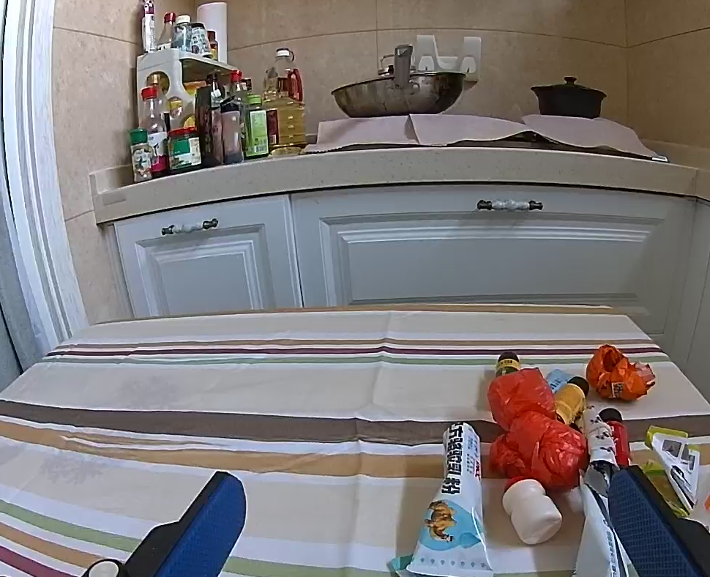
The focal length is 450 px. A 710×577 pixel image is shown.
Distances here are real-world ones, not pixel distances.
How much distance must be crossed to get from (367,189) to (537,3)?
0.926 metres

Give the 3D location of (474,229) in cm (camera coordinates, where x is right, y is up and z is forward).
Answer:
(21.5, 11.1, 79.7)

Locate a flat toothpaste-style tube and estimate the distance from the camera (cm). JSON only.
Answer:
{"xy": [456, 510], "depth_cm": 20.9}

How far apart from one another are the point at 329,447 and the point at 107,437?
20.5 centimetres

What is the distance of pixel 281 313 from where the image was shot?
56.5 centimetres

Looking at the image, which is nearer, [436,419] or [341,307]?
[436,419]

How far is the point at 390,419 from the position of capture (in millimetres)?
332

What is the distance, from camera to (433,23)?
3.806 ft

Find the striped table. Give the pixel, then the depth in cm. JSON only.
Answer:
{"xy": [140, 415], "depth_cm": 36.6}

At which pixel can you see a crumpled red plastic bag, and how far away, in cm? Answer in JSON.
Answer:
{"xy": [529, 437], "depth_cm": 24.1}

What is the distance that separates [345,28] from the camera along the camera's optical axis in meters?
1.192

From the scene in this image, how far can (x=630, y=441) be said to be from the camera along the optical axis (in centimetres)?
26.8

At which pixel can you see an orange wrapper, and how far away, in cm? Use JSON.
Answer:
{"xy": [616, 372], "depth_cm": 30.8}

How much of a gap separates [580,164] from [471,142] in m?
0.203

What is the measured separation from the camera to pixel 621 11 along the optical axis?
105.3 centimetres

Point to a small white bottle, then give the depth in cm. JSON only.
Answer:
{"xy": [531, 510], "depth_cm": 20.3}

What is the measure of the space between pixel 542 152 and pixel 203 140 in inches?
25.91

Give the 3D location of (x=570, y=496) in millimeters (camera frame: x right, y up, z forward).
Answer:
(131, -126, 231)

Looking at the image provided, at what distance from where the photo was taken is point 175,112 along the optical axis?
927mm

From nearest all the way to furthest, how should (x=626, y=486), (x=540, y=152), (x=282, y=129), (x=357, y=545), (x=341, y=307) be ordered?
(x=626, y=486) → (x=357, y=545) → (x=341, y=307) → (x=540, y=152) → (x=282, y=129)

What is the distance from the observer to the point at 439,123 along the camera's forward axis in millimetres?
848

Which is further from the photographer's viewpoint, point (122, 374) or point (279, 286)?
point (279, 286)

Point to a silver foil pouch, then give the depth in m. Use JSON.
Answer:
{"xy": [599, 562], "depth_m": 0.155}
